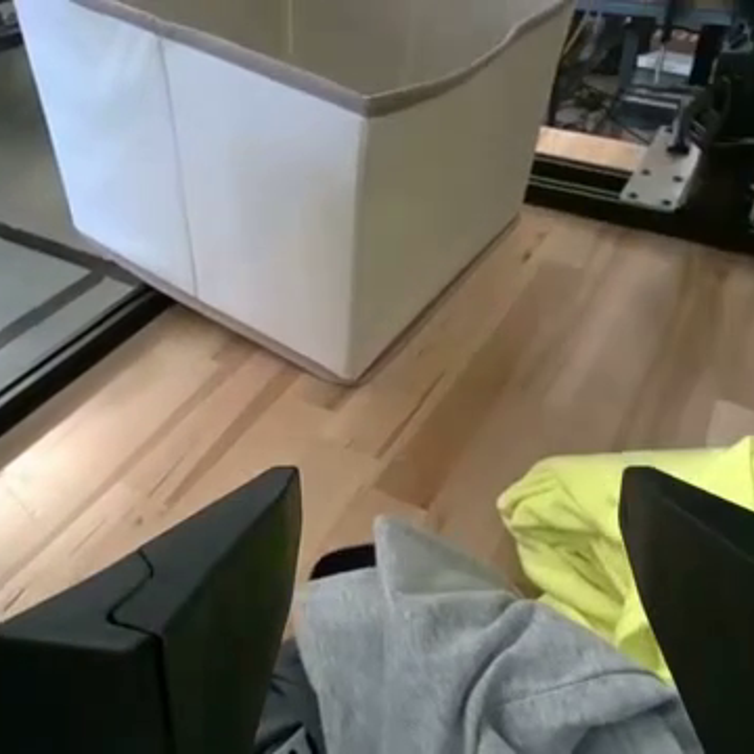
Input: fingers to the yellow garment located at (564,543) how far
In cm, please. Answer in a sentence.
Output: The yellow garment located at (564,543) sits 24.4 centimeters from the gripper's fingertips.
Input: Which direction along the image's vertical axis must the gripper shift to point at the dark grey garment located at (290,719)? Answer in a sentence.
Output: For the fingers to point right at the dark grey garment located at (290,719), the wrist-cam view says move down.
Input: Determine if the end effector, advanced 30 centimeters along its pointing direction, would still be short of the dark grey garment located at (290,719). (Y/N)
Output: N
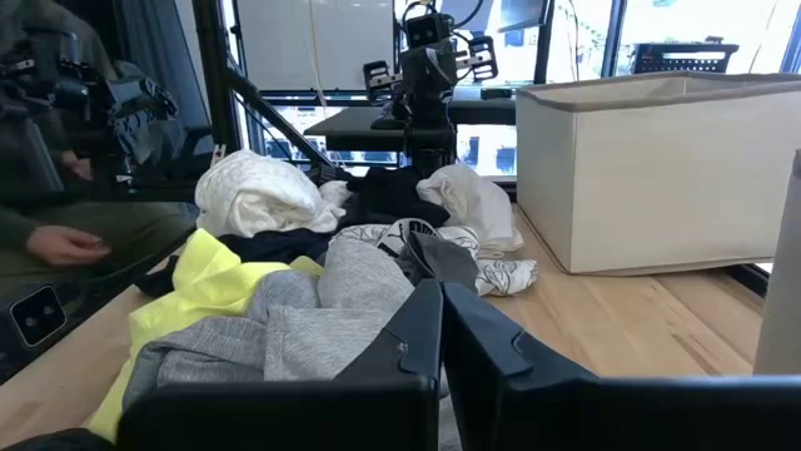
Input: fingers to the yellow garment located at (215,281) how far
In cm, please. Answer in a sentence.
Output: The yellow garment located at (215,281) sits 20.5 centimeters from the gripper's fingertips.
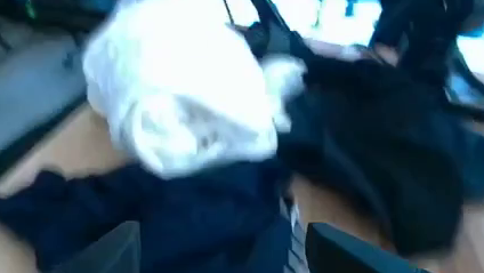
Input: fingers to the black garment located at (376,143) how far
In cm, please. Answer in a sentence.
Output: The black garment located at (376,143) sits 23.7 centimeters from the gripper's fingertips.
